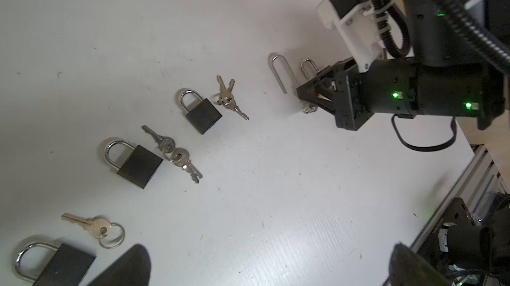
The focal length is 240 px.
- Which arrow key, right or left, moves a cursor on this image from the black padlock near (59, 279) toward the small key near (167, 143)?
= right
- From the camera's view, if the gripper moved a little leftward, would the space between it and the black padlock get smaller or larger?
= smaller
- Bucketing x into two bins where bin 0 is the left half, which does the small key near (167, 143) fall in, column 0 or column 1?
= column 0
